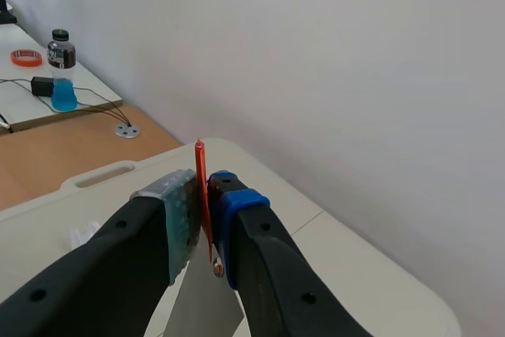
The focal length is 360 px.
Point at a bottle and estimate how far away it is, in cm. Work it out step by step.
Location: (61, 50)
Opposite edges: (60, 29), (63, 111)
Apparent size = √((63 − 60)² + (111 − 29)²) = 82 px
Real size ≈ 22.7 cm
Distance = focal length × real size ÷ apparent size = 360 × 22.7 ÷ 82 = 99.7 cm
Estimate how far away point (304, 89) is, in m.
0.74
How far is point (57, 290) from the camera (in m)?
0.07
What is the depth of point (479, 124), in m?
0.56
